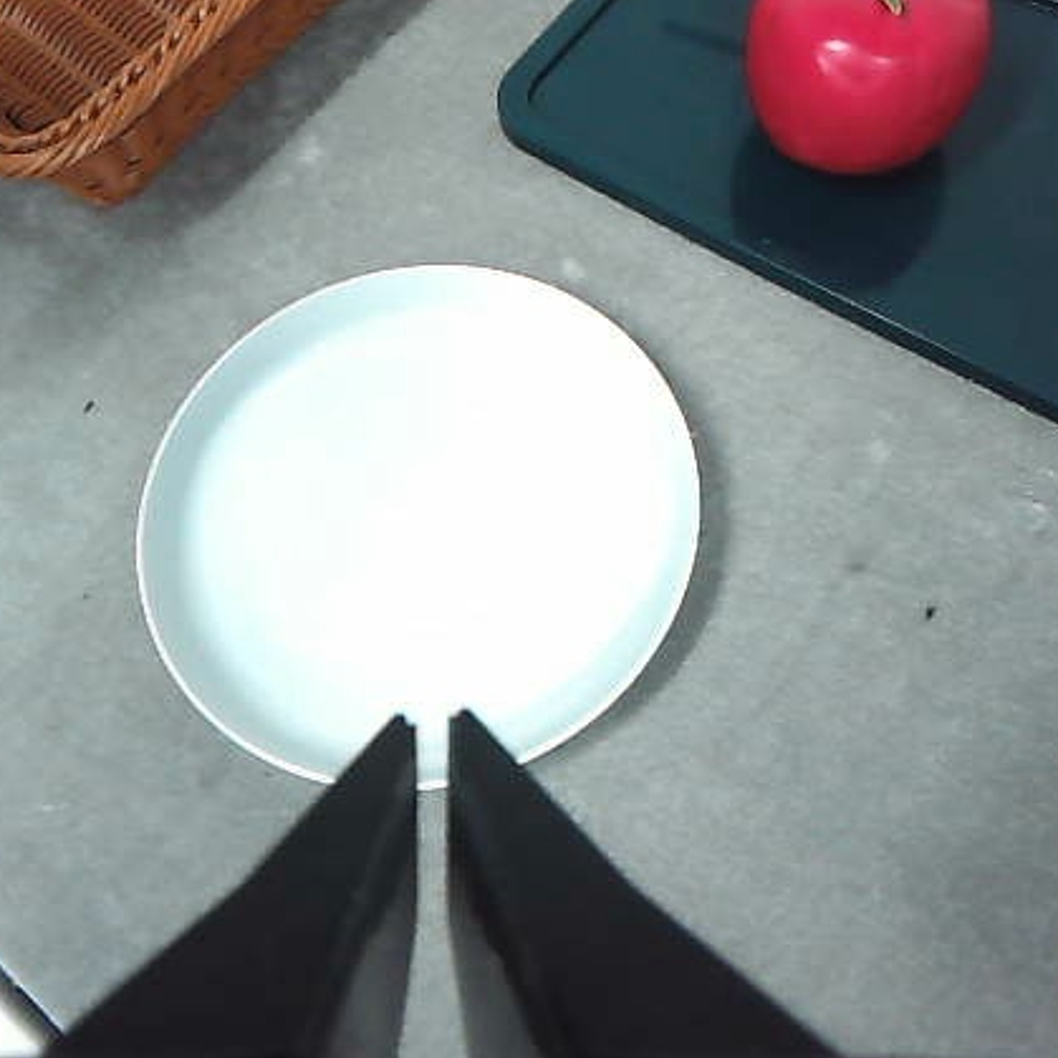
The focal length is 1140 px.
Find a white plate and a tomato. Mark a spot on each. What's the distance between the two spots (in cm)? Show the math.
White plate: pixel (420, 498), depth ≈ 38.8 cm
Tomato: pixel (869, 23), depth ≈ 35.6 cm
Difference across the image ≈ 20.4 cm
Depth difference = 38.8 - 35.6 = 3.2 cm
Total distance = sqrt(difference across the image^2 + depth difference^2) = sqrt(20.4^2 + 3.2^2) = 20.6 cm
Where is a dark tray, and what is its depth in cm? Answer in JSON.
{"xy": [1039, 253], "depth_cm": 38.6}
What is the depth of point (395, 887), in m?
0.10
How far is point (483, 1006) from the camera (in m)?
0.10
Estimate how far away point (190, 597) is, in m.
0.38
